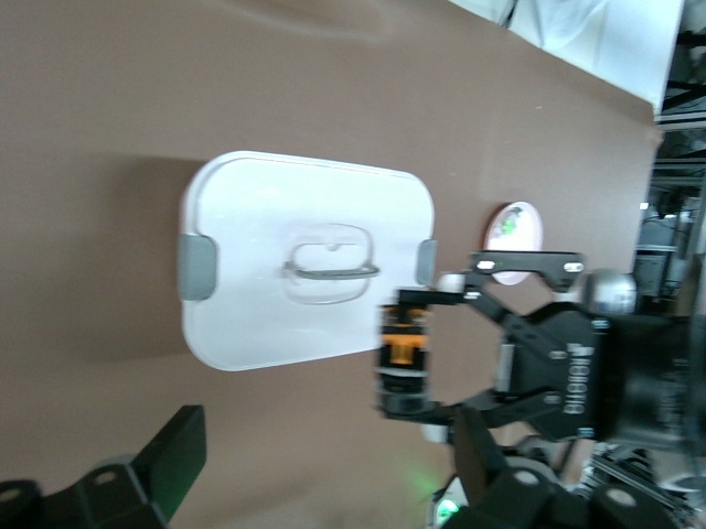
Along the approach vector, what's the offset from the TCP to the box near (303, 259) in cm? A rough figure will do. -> 33
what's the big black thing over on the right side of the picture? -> it's part of a black robot arm.
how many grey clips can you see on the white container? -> two grey clips
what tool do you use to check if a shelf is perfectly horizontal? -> a spirit level
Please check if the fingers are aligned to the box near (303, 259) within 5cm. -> No
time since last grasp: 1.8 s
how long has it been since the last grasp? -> 1.8 seconds
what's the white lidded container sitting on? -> it's sitting on a brown tabletop.
